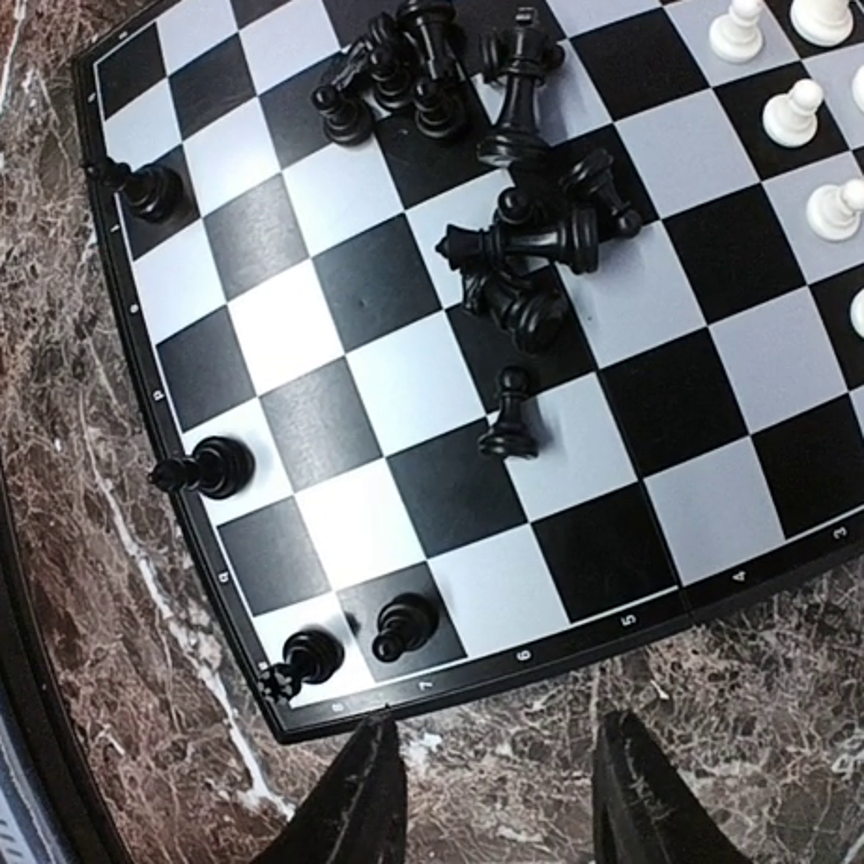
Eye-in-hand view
Query: The board at (x=711, y=406): lateral and vertical shift needed to align the TCP in centimeters? Roughly is fine. Return JSON. Count right and up as positive.
Result: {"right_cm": 6, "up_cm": 2}
Query: my fingertips and the black pawn at (x=507, y=438), less than 4.8 centimeters apart? Return JSON.
Result: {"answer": false}
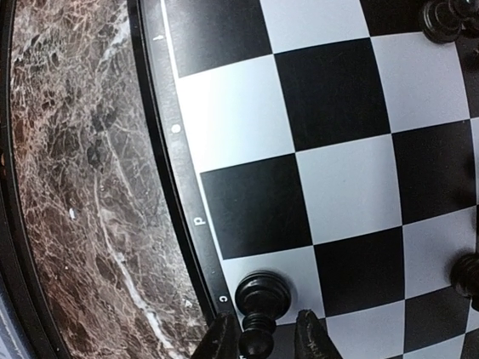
Query: The black pawn at (x=443, y=17): lateral and vertical shift needed to align the TCP in centimeters? Roughly is fine. Return JSON. Use signs: + is right and up.
Result: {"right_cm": 5, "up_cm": 10}
